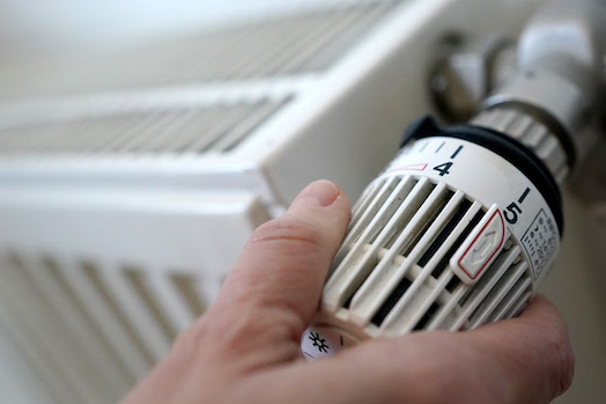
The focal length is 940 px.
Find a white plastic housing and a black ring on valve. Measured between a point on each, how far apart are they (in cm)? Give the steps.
White plastic housing: at (436, 248), depth ≈ 23.8 cm
Black ring on valve: at (502, 151), depth ≈ 25.5 cm
Offset in the image plane ≈ 3.1 cm
Depth offset = 25.5 - 23.8 = 1.7 cm
Straight-line distance = √(offset in the image plane² + depth offset²) = √(3.1² + 1.7²) = 3.5 cm
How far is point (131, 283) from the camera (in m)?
0.370
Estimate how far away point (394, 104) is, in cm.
32.5
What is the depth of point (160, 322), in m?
0.384
